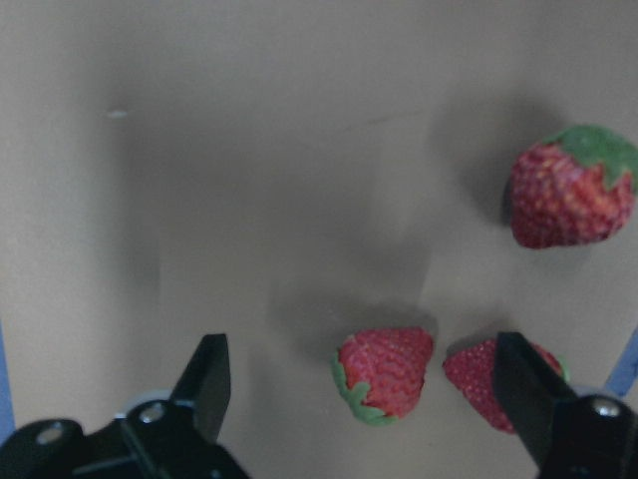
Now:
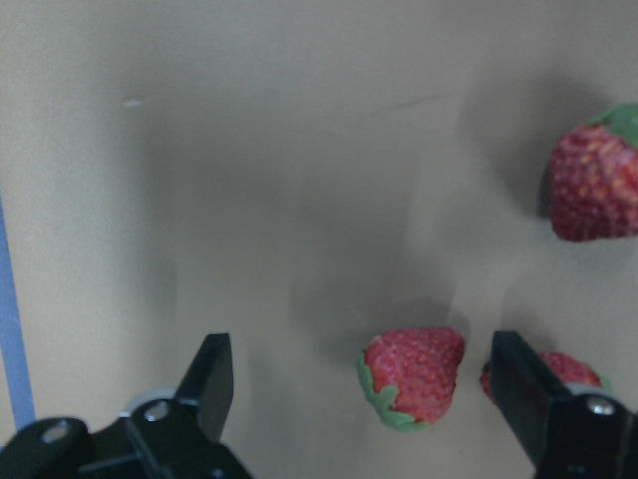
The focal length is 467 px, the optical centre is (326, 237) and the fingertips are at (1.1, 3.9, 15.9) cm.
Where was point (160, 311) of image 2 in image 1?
[141, 312]
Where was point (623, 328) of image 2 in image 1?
[579, 328]
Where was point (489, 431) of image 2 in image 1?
[456, 424]
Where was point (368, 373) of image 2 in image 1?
[341, 370]
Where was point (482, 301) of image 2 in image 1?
[450, 303]
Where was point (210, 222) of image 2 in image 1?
[191, 227]
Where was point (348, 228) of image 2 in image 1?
[324, 234]
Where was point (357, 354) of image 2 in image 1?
[331, 352]
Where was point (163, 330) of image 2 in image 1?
[144, 330]
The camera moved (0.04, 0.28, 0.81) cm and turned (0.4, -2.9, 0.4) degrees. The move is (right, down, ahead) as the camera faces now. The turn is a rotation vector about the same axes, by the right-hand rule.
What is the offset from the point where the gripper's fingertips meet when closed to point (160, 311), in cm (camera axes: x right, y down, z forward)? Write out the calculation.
Same point in image 1: (141, 312)
Lens distortion: small
Without the rotation = (141, 312) rotated by (-0.4, 2.9, -0.4) degrees = (168, 315)
Shift in x = 168 - 160 = 8 px, too small to triangulate
Estimated depth: about 16.5 cm
Right of the camera = (x - centre x) * depth / focal length = (160 - 326) * 16.5 / 467 = -5.9 cm
Down from the camera = (y - centre y) * depth / focal length = (311 - 237) * 16.5 / 467 = 2.6 cm
From the fingertips = (right, down, depth) - fingertips = (-5.9, 2.6, 16.5) - (1.1, 3.9, 15.9) = (-7.0, -1.3, 0.6) cm
Between the fingers? no
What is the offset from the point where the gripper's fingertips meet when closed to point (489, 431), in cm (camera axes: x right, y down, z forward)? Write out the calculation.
Same point in image 1: (456, 424)
Lens distortion: small
Without the rotation = (456, 424) rotated by (-0.4, 2.9, -0.4) degrees = (484, 430)
Shift in x = 484 - 489 = -5 px, too small to triangulate
Estimated depth: about 17.6 cm
Right of the camera = (x - centre x) * depth / focal length = (489 - 326) * 17.6 / 467 = 6.1 cm
Down from the camera = (y - centre y) * depth / focal length = (431 - 237) * 17.6 / 467 = 7.3 cm
From the fingertips = (right, down, depth) - fingertips = (6.1, 7.3, 17.6) - (1.1, 3.9, 15.9) = (5.0, 3.4, 1.7) cm
Between the fingers? no
